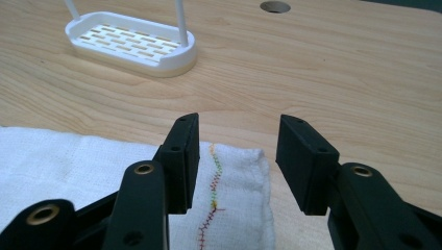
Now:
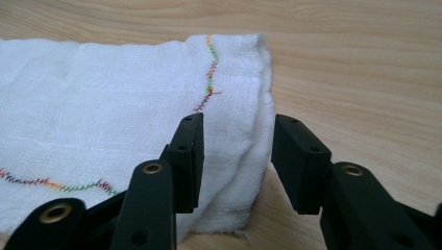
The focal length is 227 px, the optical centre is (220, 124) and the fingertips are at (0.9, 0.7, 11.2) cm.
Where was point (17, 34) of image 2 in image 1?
[14, 115]
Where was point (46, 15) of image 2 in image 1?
[47, 94]
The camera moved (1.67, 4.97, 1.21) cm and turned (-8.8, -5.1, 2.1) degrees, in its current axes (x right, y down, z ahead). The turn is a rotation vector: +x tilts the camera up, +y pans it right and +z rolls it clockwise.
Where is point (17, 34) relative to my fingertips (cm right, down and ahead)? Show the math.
Same point in image 1: (14, 115)
Lens distortion: small
With the camera's turn undone = (14, 115) rotated by (8.8, 5.1, -2.1) degrees = (45, 88)
Disparity in y = 88 - 34 = 54 px
Pixels from centre = 88 - 124 = -36 px
Depth = (focal length * move down - pixels from centre * move ahead) / disparity = (227 * 4.97 - (-36) * 1.21) / 54 = (1128.19 - (-43.56)) / 54 = 1171.75 / 54 = 21.7 cm
Right of the camera ~ -19.6 cm
Down from the camera ~ -8.7 cm
From the fingertips = (right, down, depth) - fingertips = (-19.6, -8.7, 21.7) - (0.9, 0.7, 11.2) = (-20.5, -9.4, 10.5) cm
Would the fingertips close on that exact spot? no
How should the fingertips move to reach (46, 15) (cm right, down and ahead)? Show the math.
Same point in image 1: (47, 94)
Lens distortion: small
With the camera's turn undone = (47, 94) rotated by (8.8, 5.1, -2.1) degrees = (71, 66)
Disparity in y = 66 - 15 = 51 px
Pixels from centre = 66 - 124 = -58 px
Depth = (focal length * move down - pixels from centre * move ahead) / disparity = (227 * 4.97 - (-58) * 1.21) / 51 = (1128.19 - (-70.18)) / 51 = 1198.37 / 51 = 23.5 cm
Right of the camera ~ -18.2 cm
Down from the camera ~ -11.5 cm
From the fingertips = (right, down, depth) - fingertips = (-18.2, -11.5, 23.5) - (0.9, 0.7, 11.2) = (-19.1, -12.2, 12.3) cm
Would the fingertips close on that exact spot? no
